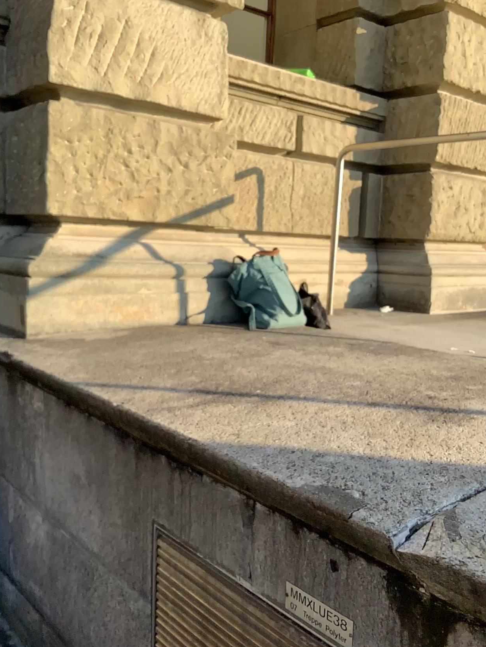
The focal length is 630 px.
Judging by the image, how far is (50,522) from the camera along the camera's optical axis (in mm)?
2319

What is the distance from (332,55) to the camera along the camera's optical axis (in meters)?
4.43

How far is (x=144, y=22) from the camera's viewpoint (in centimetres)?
269

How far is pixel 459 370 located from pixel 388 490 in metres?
1.04

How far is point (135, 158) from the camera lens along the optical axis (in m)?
2.75

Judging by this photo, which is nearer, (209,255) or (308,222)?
(209,255)

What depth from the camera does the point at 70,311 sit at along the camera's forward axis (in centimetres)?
249

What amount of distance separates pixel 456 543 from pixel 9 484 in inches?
86.0

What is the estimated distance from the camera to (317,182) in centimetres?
412

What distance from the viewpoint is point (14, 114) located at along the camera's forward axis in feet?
8.79

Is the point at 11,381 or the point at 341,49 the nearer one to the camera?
the point at 11,381

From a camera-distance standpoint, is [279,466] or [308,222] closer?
[279,466]

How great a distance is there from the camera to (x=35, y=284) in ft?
7.99

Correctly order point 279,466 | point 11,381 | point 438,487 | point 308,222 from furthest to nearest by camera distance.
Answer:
point 308,222, point 11,381, point 279,466, point 438,487

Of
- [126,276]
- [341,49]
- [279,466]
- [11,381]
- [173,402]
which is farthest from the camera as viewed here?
[341,49]

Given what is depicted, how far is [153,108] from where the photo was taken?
2.78m

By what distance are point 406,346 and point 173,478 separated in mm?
1212

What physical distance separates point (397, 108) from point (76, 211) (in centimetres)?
269

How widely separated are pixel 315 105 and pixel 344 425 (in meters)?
3.08

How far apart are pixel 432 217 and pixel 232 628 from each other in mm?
3416

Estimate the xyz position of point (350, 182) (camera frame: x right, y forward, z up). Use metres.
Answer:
(0.74, 4.30, 0.97)

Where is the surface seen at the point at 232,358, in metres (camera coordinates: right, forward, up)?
(-0.03, 2.07, -0.11)

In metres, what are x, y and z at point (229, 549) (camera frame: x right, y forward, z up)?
(-0.03, 1.47, -0.53)
